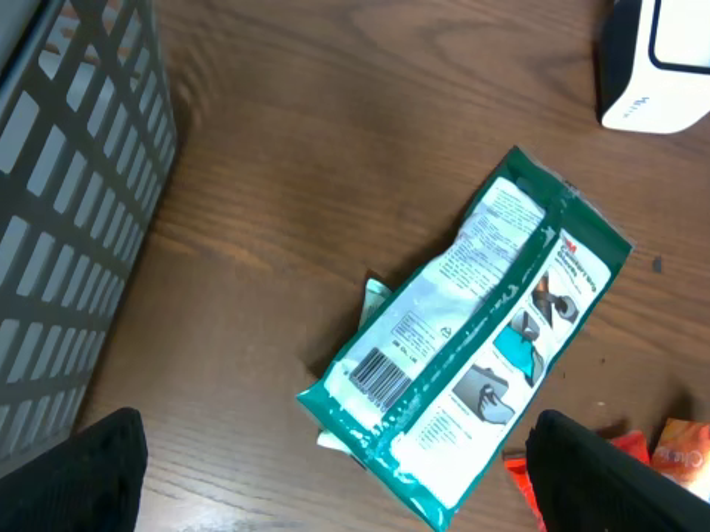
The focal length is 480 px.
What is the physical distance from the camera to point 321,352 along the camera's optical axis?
382mm

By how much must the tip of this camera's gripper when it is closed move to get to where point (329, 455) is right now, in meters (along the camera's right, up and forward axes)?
(-0.015, -0.112, 0.272)

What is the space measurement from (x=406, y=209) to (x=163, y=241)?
0.20 metres

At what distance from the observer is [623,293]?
433 millimetres

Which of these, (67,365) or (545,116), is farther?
(545,116)

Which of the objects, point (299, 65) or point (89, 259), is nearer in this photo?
point (89, 259)

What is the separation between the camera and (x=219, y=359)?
1.208 ft

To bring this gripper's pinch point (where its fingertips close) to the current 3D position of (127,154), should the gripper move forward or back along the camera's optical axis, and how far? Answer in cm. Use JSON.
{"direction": "forward", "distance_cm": 15.9}

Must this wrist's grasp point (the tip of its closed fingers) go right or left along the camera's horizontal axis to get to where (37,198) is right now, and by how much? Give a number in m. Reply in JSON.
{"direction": "left", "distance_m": 0.112}

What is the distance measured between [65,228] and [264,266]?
0.19 m

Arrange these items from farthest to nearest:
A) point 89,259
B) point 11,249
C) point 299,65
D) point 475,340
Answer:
point 299,65, point 475,340, point 89,259, point 11,249

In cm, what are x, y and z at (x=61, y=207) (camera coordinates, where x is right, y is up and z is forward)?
(-12.8, 2.5, 20.2)

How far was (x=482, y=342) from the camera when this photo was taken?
359 millimetres

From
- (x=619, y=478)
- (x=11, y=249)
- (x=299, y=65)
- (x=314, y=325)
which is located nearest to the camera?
(x=619, y=478)

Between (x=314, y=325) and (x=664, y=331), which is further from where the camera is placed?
(x=664, y=331)

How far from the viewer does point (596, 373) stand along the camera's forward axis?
41.4 cm

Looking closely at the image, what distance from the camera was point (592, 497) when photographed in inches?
2.93

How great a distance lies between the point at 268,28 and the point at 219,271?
227mm

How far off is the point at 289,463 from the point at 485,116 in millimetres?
345

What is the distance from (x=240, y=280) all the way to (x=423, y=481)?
20.3cm

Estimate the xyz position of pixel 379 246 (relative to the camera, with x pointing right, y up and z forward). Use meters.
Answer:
(0.020, 0.017, 0.407)

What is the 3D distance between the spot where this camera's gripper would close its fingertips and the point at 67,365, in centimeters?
22.5

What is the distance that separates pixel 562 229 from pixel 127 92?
13.35 inches

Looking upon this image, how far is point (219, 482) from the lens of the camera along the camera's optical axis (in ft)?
1.15

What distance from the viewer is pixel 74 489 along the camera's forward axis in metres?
0.07

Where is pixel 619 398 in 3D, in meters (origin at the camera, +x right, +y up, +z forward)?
(0.222, -0.112, 0.413)

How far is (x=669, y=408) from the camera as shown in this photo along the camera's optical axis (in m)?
0.42
